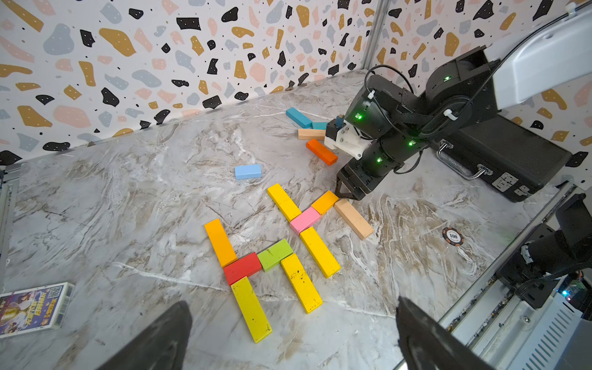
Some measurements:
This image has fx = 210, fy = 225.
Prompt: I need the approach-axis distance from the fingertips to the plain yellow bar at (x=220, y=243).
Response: about 23.7 centimeters

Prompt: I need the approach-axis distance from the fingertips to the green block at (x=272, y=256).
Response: about 22.0 centimeters

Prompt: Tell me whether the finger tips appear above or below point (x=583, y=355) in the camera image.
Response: above

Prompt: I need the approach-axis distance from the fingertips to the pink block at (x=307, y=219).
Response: about 28.5 centimeters

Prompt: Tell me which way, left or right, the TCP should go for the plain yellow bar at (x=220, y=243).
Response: left

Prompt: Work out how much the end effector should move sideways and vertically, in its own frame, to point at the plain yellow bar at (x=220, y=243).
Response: left: 13.1 centimeters, down: 16.0 centimeters

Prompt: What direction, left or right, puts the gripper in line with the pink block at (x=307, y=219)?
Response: right

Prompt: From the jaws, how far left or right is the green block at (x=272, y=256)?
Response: left: 3.6 centimeters

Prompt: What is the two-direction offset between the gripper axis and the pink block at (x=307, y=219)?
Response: right: 2.9 centimeters, down: 14.4 centimeters

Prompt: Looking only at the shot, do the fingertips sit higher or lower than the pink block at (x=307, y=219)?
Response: lower

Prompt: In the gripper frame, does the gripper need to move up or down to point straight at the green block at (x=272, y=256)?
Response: down

